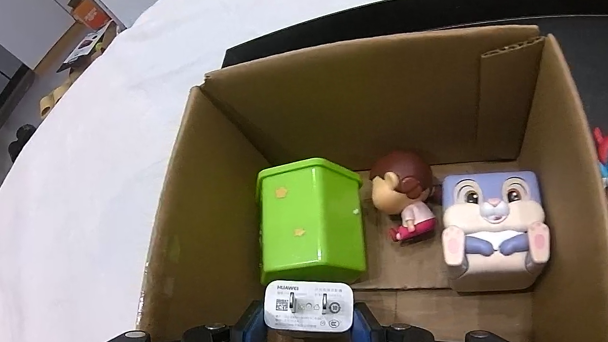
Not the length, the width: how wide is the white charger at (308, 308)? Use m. I'd estimate 0.017 m.
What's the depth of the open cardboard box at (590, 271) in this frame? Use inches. About 3.3 in.
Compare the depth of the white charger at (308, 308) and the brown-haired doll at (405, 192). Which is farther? The brown-haired doll lies farther out.
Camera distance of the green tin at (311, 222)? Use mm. About 157 mm from the camera.
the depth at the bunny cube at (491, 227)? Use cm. Maybe 13.3 cm.
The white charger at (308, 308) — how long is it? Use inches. 1.2 in.
